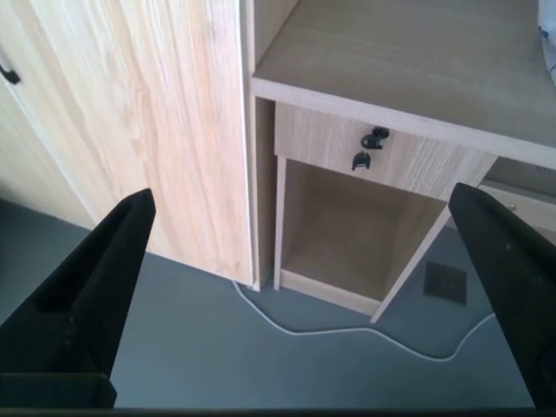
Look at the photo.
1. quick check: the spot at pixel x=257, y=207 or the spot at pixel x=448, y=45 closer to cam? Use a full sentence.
Of the spot at pixel x=257, y=207 and the spot at pixel x=448, y=45, nearest the camera position is the spot at pixel x=448, y=45.
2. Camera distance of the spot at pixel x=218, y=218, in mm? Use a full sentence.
The distance between the lens and the spot at pixel x=218, y=218 is 724 millimeters.
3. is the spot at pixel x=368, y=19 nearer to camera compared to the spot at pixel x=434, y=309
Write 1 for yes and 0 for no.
1
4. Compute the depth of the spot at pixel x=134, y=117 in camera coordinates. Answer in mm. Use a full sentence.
The spot at pixel x=134, y=117 appears at a camera distance of 573 millimeters.
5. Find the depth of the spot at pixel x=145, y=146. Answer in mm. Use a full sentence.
The spot at pixel x=145, y=146 lies at roughly 621 millimeters from the camera.
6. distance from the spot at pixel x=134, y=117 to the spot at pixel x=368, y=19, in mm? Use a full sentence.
As the crow flies, the spot at pixel x=134, y=117 to the spot at pixel x=368, y=19 is 371 millimeters.
